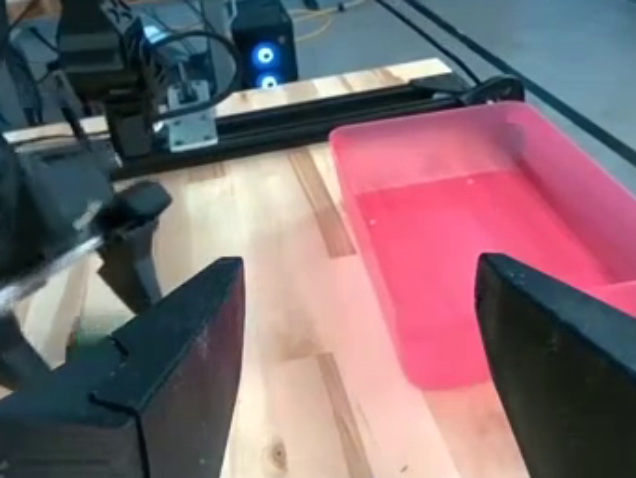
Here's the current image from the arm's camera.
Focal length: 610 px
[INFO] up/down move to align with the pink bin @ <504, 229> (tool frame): down 0.162m
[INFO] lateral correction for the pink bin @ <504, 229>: right
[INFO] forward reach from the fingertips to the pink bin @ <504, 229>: 0.391m
